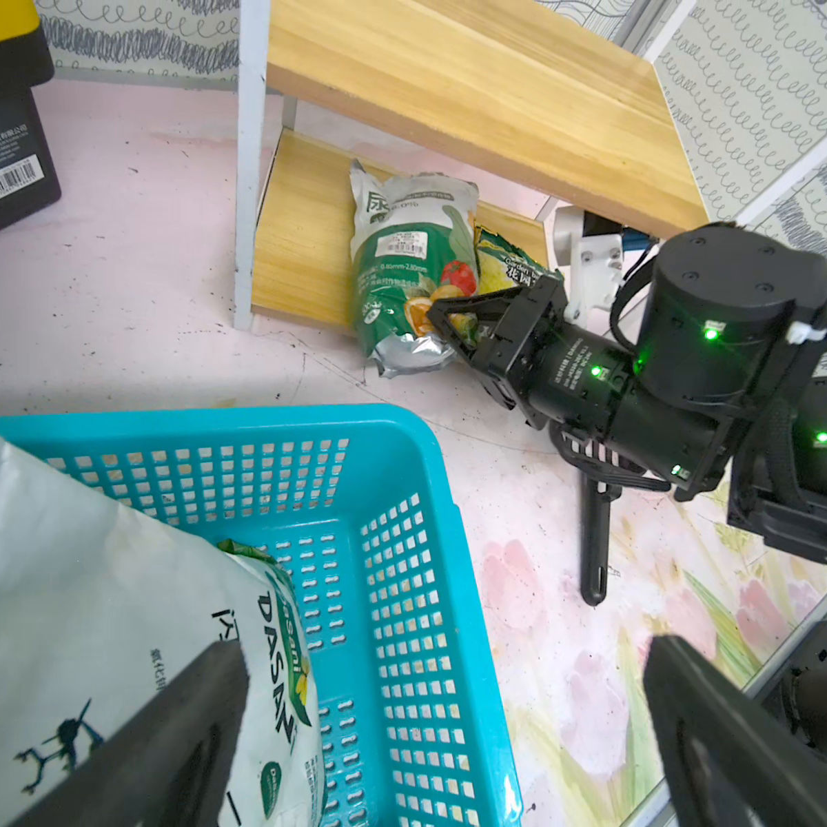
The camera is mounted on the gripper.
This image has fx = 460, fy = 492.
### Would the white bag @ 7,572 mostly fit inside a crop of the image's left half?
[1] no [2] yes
2

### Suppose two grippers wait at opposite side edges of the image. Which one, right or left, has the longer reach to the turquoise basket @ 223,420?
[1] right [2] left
1

